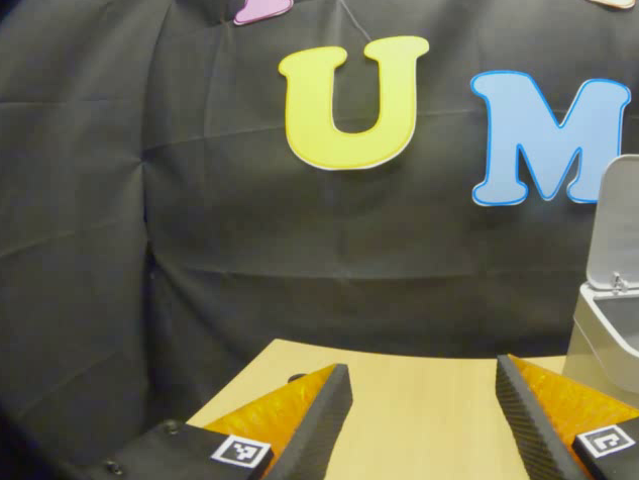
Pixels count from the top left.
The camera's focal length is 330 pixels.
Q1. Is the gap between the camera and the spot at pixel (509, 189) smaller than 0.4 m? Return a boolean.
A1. False

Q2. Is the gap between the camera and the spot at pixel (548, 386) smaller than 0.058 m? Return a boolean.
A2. False

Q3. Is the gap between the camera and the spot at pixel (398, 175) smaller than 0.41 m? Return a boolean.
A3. False

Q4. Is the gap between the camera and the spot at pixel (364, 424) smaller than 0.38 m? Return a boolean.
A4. False

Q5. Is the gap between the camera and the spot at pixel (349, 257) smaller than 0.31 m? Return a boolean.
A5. False

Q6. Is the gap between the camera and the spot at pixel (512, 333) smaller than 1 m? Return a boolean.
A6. True

